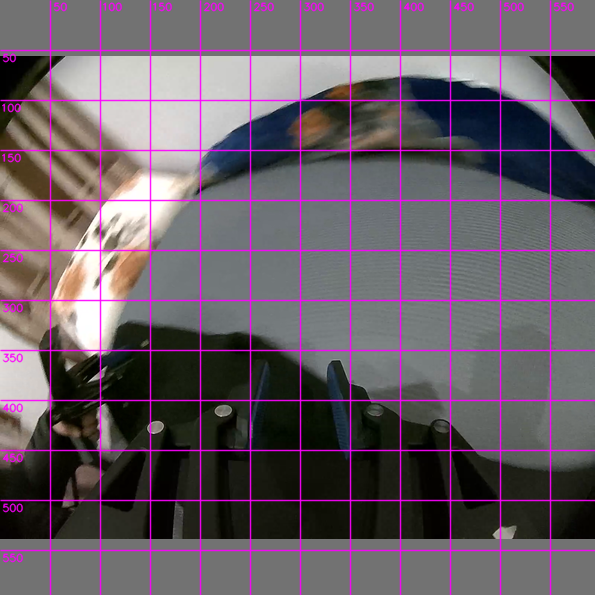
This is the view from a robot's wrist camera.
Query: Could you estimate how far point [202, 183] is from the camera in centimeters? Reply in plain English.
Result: Roughly 52.3cm.
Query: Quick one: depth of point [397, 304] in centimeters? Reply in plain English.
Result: 18.1cm, roughly.
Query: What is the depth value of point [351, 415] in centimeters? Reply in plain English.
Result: The camera is 7.6cm from point [351, 415].
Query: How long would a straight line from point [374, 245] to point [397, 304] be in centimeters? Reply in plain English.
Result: About 7.0cm.
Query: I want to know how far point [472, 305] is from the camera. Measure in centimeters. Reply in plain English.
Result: Close to 14.6cm.
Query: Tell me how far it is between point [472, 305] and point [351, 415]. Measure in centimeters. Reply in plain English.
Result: Straight line: 14.7cm.
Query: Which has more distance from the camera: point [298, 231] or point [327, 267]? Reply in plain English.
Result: Point [298, 231] is the farther one.
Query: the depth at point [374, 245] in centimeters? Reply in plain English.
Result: I'd say 21.7cm.
